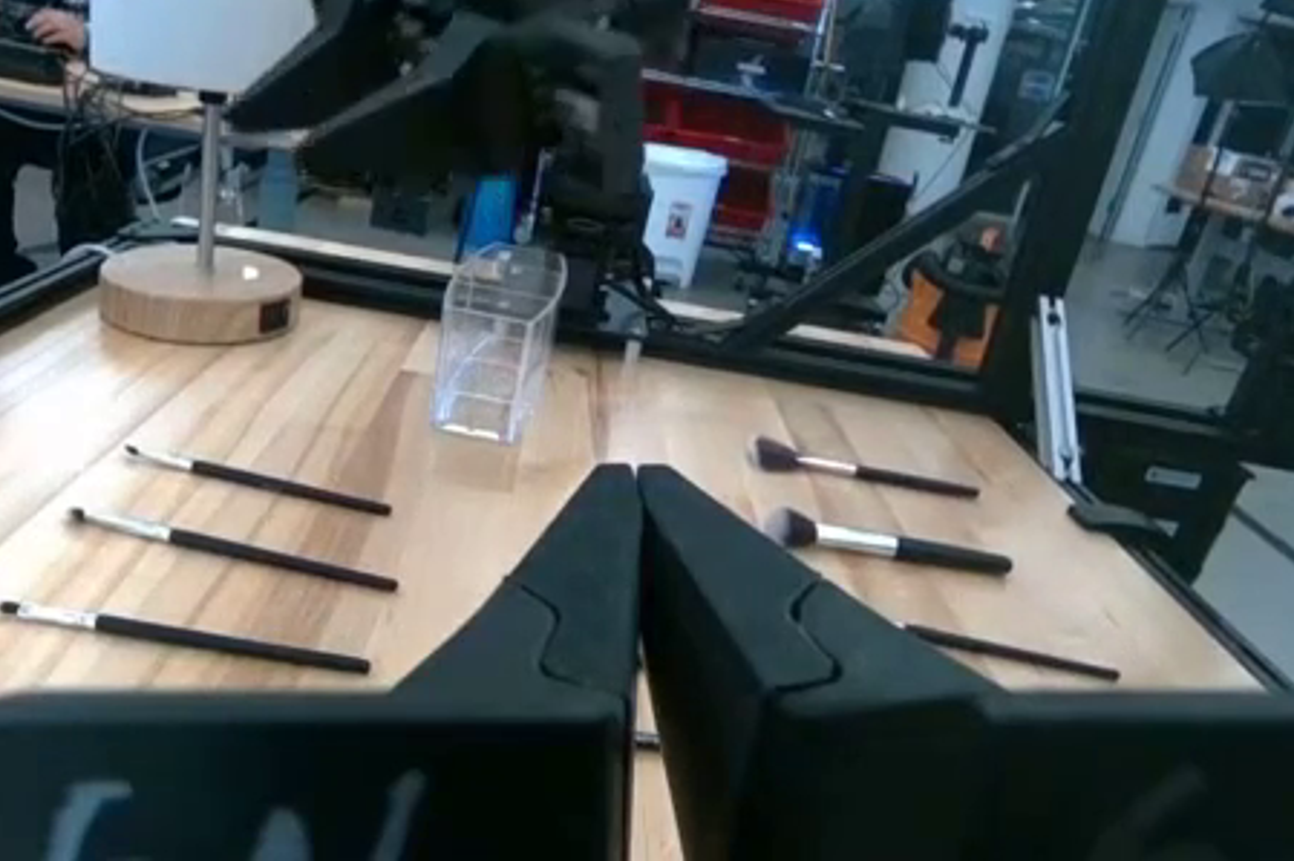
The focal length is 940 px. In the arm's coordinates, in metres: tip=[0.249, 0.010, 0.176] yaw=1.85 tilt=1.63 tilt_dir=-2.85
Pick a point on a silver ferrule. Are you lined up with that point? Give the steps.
Silver ferrule: at (842, 539)
Going straight down, the gripper lands: below the image
Offset right in the image ≈ 0.181 m
Offset up in the image ≈ 0.361 m
Image right, in the arm's axes = (cos(yaw), sin(yaw)) = (cos(1.85), sin(1.85)) = (-0.276, 0.961)
Image up, in the arm's axes = (-sin(yaw), cos(yaw)) = (-0.961, -0.276)
Move = offset right * image right + offset up * image up = 0.181 * (-0.276, 0.961) + 0.361 * (-0.961, -0.276) = (-0.397, 0.074) m
Target = tip + move = (0.249, 0.010) + (-0.397, 0.074) = (-0.148, 0.084) m
Distance to move = sqrt((-0.397)^2 + 0.074^2) = 0.404 m
Lined up (within 0.02 m)? 0.404 >= 0.02, so no
